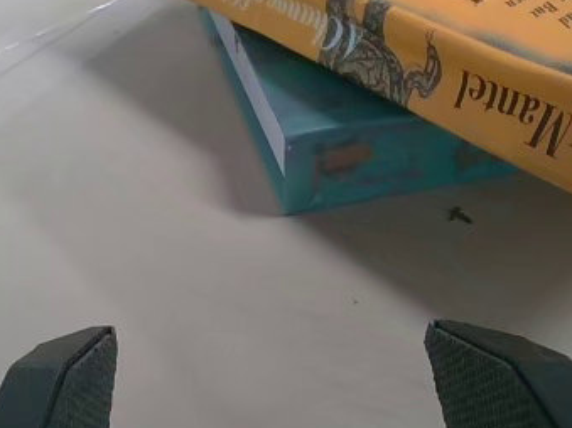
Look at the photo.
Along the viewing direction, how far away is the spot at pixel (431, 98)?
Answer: About 18.5 centimeters.
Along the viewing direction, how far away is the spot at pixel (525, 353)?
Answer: About 8.3 centimeters.
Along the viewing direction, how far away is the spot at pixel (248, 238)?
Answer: About 21.6 centimeters.
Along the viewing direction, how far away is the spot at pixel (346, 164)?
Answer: About 21.1 centimeters.
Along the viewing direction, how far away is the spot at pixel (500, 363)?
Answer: About 8.2 centimeters.
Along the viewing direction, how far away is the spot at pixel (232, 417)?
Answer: About 16.6 centimeters.
